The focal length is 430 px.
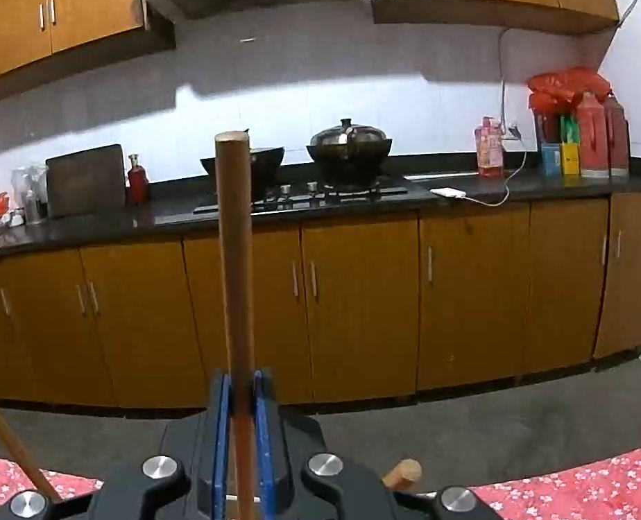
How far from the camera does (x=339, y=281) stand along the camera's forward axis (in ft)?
4.520

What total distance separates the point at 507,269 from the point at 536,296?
176 millimetres

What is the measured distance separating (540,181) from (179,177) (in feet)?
5.004

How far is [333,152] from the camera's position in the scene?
1.497m

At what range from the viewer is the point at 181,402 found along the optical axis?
1483 millimetres

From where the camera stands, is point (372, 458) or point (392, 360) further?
point (392, 360)

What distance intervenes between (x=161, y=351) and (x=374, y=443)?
2.668ft

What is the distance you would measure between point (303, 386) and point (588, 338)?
117.7 centimetres

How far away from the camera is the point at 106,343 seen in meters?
1.403

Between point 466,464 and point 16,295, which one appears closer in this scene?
point 466,464

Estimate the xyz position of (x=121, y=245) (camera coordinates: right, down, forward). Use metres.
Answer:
(-0.654, -0.053, 1.312)

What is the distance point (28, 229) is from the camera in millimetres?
1567

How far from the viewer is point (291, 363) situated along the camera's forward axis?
1.456m

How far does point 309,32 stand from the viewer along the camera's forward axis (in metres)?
1.693

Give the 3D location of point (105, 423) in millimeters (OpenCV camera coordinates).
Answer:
(-844, 662, 1471)

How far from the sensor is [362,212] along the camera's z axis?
4.336 ft

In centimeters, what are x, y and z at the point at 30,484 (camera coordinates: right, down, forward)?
(-32.8, 26.7, 36.5)

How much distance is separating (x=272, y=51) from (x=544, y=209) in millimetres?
1266

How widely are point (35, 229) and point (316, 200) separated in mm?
1224

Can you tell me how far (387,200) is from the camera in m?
1.323

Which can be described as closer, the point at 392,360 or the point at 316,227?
the point at 316,227
